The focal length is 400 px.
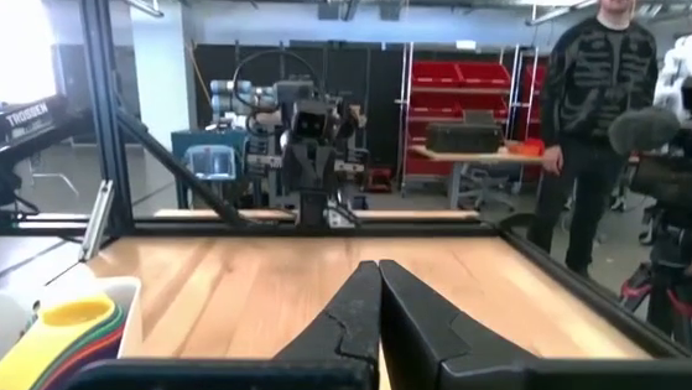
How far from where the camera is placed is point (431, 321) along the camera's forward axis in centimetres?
6.9

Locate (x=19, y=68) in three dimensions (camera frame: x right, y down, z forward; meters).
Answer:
(-2.955, -1.140, 3.551)

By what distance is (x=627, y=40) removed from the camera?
180.7 cm

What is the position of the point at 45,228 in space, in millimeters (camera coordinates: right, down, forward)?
(-561, 62, 724)

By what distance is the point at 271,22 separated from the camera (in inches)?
172.86

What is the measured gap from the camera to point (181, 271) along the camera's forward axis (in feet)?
1.925

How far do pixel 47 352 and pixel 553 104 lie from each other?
7.075ft

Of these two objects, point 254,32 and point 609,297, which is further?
point 254,32

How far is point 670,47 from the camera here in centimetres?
270.3

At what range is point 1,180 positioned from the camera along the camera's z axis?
0.694 metres

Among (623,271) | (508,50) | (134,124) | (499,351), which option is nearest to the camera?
(499,351)

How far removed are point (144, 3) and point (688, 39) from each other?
452.5cm

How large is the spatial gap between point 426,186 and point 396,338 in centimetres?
384.0

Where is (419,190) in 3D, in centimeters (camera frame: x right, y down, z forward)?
(69.2, -4.4, 385.5)

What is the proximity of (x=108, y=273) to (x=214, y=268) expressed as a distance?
0.153 meters

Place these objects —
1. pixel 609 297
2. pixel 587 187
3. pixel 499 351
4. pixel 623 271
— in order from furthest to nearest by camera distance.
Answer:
pixel 623 271
pixel 587 187
pixel 609 297
pixel 499 351

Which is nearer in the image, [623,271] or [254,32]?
[623,271]

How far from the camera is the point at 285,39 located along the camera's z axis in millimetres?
4415

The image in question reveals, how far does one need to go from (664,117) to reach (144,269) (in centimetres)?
112.6

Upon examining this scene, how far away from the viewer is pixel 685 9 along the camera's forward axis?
4.334m

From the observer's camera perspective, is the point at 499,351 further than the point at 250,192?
No

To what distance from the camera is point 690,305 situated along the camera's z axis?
3.457ft

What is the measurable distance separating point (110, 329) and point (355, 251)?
0.426m
